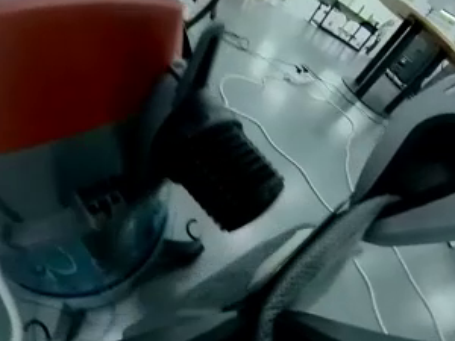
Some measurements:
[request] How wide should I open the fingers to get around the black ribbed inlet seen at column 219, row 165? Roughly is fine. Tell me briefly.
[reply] Just about 6 cm.
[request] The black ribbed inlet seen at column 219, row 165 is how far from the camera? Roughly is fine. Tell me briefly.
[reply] It's roughly 12 cm from the lens.
